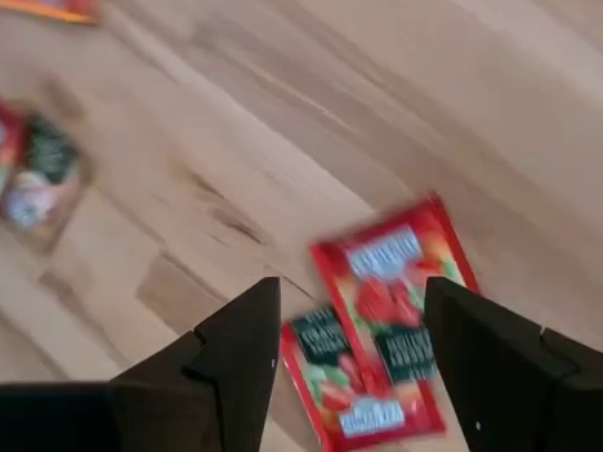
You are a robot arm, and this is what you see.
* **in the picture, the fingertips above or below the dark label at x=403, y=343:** above
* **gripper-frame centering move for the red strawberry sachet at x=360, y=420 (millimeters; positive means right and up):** [9, -109]
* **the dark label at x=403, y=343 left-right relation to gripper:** right
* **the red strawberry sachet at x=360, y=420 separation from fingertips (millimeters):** 126
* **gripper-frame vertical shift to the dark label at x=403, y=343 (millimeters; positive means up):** -64
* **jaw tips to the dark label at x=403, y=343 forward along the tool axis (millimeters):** 63
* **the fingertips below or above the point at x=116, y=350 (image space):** above
